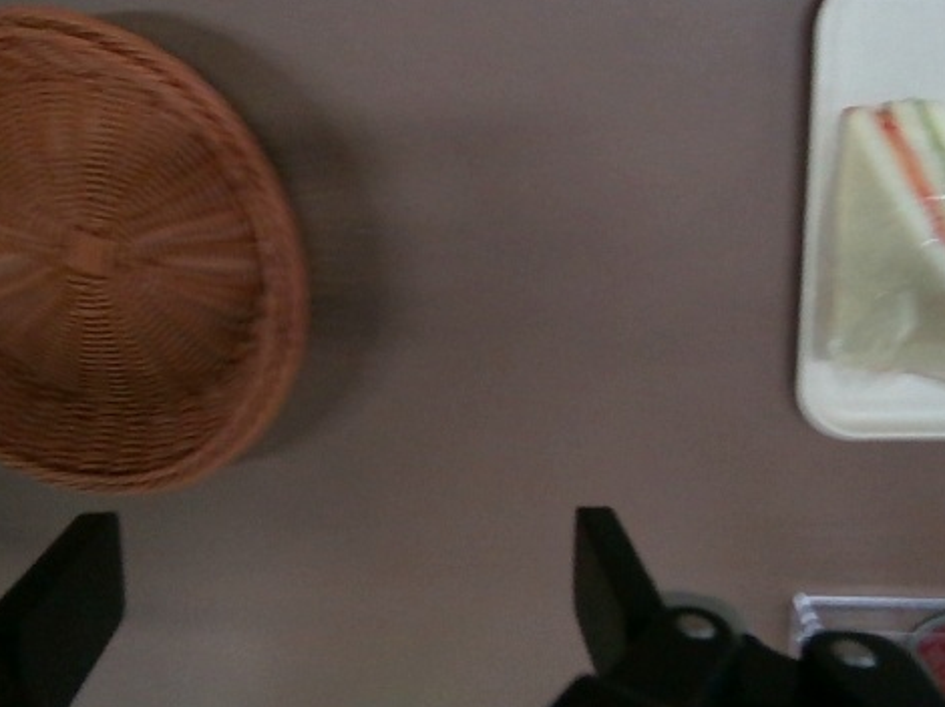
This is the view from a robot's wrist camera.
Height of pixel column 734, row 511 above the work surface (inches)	0.0
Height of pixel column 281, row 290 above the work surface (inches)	2.1
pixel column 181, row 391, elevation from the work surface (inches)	0.8
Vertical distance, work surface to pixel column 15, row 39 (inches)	1.9
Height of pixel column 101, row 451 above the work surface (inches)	1.5
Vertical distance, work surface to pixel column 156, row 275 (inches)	0.6
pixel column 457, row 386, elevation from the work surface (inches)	0.0
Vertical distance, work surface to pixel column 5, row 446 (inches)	2.0
